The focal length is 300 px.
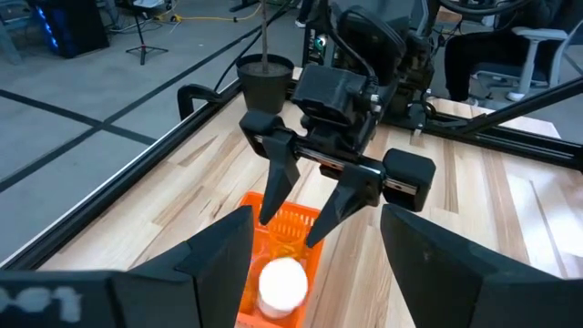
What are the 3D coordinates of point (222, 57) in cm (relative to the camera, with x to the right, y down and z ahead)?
(-70.5, -107.8, 292.0)

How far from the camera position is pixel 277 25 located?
3709mm

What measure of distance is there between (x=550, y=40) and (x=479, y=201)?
180.8cm

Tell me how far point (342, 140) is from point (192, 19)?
420.3 centimetres

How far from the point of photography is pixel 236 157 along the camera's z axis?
20.67 inches

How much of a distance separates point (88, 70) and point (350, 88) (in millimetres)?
3046

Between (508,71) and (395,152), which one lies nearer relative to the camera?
(395,152)

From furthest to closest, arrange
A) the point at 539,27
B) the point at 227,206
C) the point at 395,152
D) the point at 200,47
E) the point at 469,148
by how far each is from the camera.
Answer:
the point at 200,47 → the point at 539,27 → the point at 469,148 → the point at 227,206 → the point at 395,152

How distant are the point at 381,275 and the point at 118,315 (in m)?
0.377

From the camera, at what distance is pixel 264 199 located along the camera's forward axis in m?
0.264

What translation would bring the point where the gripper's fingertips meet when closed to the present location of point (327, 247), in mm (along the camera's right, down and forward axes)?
(35, 90, 287)

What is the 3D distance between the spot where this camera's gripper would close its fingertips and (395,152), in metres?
0.151

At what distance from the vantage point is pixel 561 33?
5.217ft

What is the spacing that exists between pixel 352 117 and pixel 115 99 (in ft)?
8.039

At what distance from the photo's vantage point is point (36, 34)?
3.055m

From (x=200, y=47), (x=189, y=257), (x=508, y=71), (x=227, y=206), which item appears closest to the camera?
(x=189, y=257)

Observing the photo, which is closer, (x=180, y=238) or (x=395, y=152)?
(x=395, y=152)

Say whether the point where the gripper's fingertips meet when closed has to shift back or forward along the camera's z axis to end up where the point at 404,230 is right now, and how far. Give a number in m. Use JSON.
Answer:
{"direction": "back", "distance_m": 0.023}

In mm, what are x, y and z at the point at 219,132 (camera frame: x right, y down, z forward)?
(-145, -67, 580)

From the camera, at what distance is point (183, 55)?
9.541 ft

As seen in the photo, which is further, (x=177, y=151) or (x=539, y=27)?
(x=539, y=27)

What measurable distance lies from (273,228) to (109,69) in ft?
9.377

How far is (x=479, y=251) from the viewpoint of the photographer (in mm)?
68

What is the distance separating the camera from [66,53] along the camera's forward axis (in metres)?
2.706

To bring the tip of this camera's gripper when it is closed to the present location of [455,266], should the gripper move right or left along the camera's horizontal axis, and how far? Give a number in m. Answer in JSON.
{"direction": "right", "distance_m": 0.025}

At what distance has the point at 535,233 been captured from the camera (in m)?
0.437

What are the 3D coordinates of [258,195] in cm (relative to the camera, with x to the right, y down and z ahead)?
(-4.6, 3.7, 38.3)
